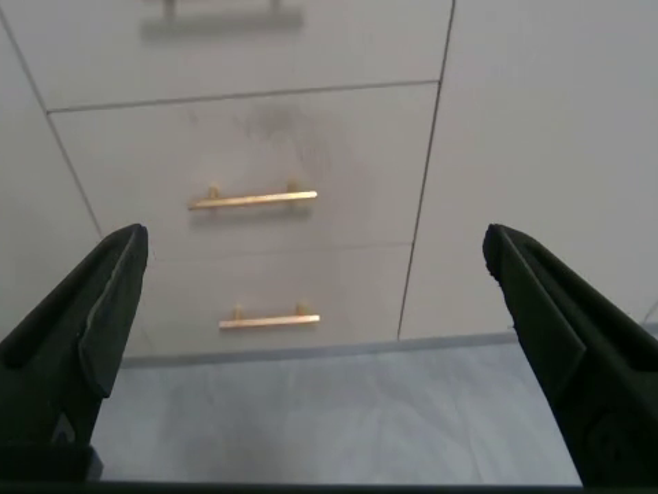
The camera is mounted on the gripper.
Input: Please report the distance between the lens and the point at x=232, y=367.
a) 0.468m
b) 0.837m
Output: b) 0.837m
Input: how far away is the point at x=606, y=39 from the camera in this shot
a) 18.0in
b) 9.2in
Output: a) 18.0in
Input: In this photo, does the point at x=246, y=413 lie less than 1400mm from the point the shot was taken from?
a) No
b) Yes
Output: b) Yes
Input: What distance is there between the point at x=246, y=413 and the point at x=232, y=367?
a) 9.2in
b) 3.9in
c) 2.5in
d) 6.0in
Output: b) 3.9in
